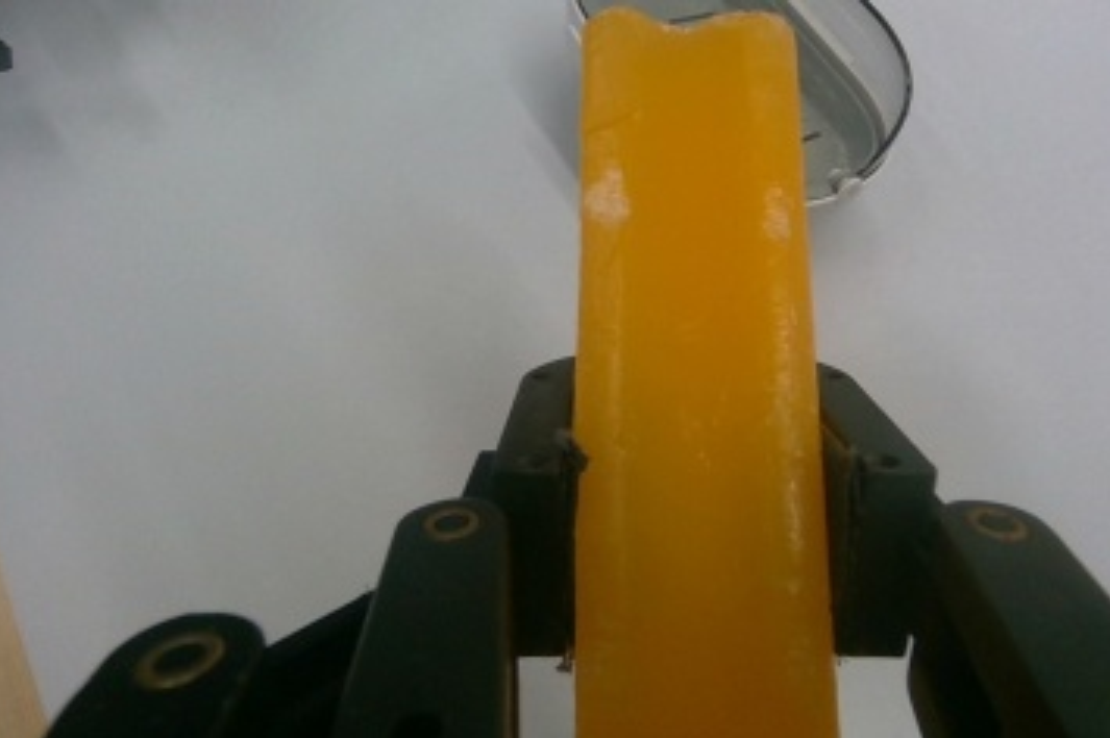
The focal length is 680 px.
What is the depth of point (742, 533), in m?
0.078
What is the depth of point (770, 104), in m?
0.090
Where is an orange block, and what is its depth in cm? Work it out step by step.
Location: (701, 533)
Opposite edges: (576, 379), (814, 379)
Apparent span = 814 - 576 = 238 px
Real span ≈ 2.9 cm
Distance from the camera = focal length × real span / apparent span = 680 × 2.9 / 238 = 8.3 cm
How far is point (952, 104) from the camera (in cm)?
28.5
